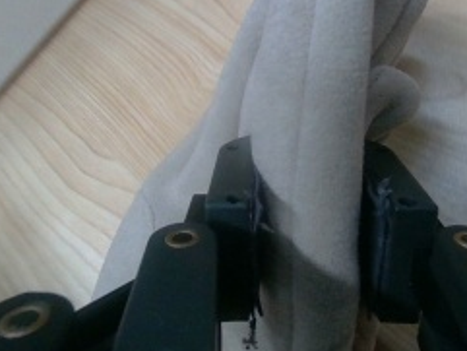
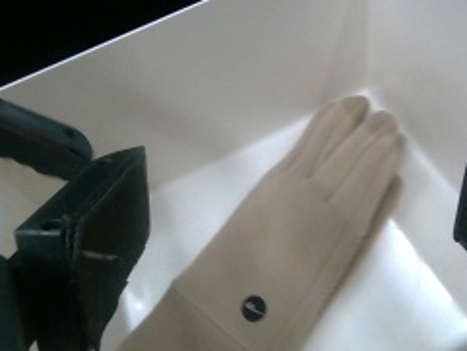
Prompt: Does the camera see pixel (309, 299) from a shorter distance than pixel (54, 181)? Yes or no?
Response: yes

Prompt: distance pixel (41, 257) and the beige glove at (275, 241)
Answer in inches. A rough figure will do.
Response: Best guess: 8 in.

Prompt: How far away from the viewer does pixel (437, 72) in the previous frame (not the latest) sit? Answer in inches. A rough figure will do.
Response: That's 5 in.

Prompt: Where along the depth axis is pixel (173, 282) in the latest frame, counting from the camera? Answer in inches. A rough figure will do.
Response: Approximately 11 in.

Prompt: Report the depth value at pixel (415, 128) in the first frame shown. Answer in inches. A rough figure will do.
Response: Pixel (415, 128) in the first frame shown sits about 5 in away.

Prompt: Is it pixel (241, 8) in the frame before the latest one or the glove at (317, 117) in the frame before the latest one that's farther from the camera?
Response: It's pixel (241, 8) in the frame before the latest one.

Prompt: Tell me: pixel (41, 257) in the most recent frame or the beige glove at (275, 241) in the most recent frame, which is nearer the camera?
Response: Pixel (41, 257) in the most recent frame is closer.

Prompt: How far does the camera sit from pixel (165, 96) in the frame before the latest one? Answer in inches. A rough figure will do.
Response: It's roughly 7 in from the lens.

